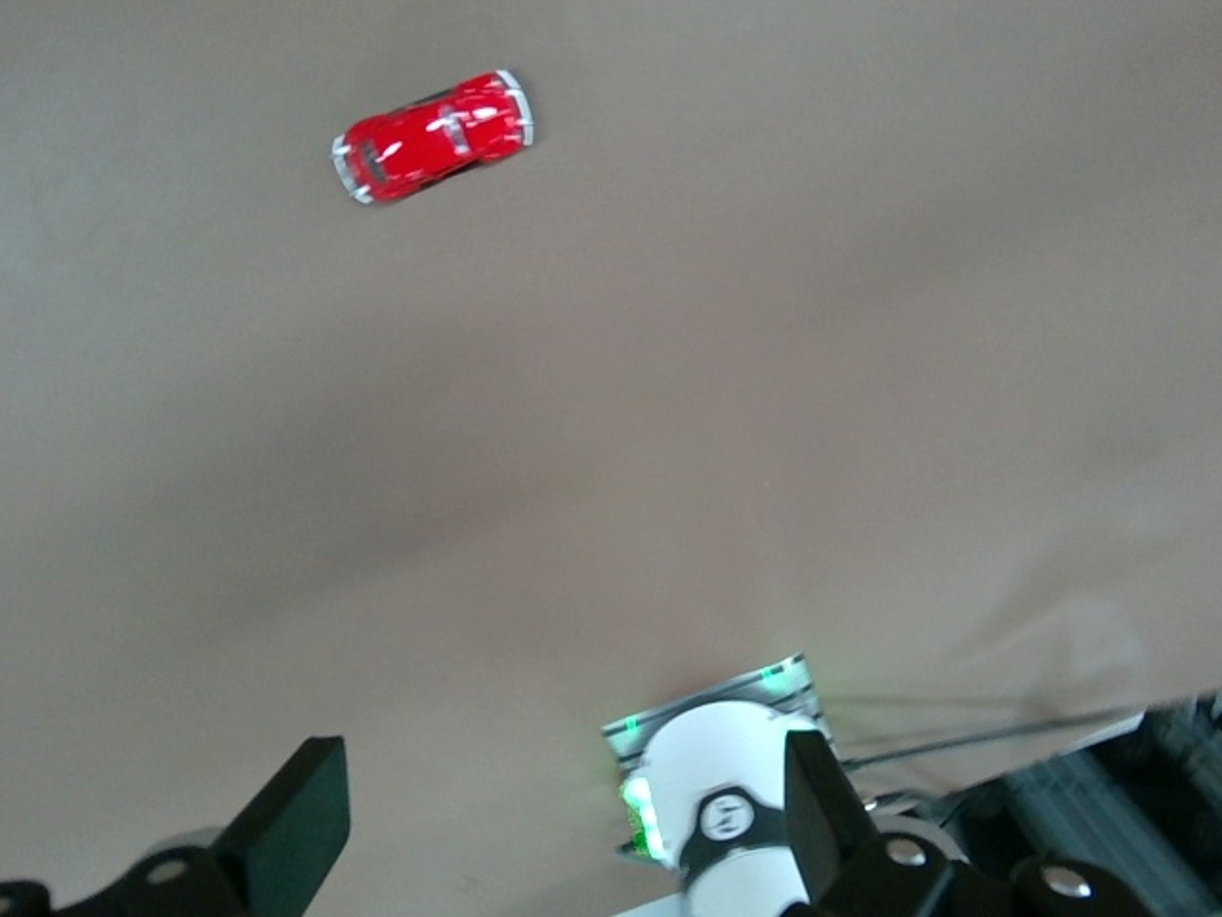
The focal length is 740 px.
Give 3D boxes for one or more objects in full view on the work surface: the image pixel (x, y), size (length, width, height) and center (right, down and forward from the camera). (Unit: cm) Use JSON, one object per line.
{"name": "red toy car", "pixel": [485, 119], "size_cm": [11.9, 4.5, 2.5], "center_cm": [-10.6, -18.8, 43.9]}

